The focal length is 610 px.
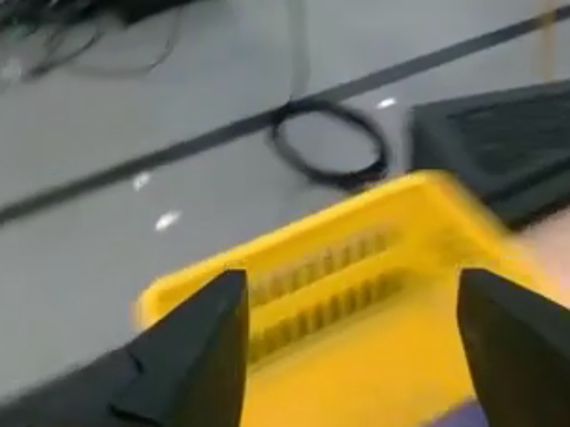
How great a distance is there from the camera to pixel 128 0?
213.8 cm

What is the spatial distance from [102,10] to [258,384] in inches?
88.33

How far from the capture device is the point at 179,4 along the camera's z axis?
2232mm

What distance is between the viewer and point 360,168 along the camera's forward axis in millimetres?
1480

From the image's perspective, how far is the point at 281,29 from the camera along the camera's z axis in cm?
205.7

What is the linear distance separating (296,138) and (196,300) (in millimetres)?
1502

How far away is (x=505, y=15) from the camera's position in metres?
2.017

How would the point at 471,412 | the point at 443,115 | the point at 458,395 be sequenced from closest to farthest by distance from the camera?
the point at 471,412 < the point at 458,395 < the point at 443,115

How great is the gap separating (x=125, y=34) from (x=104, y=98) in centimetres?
37.7

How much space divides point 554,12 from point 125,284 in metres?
1.666

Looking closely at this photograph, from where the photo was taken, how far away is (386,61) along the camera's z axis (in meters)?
1.871

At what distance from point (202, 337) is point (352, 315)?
167 mm

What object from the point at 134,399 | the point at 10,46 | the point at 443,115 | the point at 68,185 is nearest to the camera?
the point at 134,399

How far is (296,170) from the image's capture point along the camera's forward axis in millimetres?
1540

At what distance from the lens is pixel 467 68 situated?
182.4 centimetres

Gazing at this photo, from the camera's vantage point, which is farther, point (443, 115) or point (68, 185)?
point (68, 185)

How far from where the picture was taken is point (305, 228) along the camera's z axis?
0.680 feet

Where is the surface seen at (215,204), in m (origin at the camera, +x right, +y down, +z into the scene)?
(-0.168, -0.024, 1.481)

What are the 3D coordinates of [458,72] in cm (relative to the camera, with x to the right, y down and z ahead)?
(52.2, -42.6, 181.2)

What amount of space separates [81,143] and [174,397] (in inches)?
67.88

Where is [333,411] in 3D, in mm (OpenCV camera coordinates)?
(17, 70, 219)

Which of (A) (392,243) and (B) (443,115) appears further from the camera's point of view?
(B) (443,115)

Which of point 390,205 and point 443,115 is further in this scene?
point 443,115
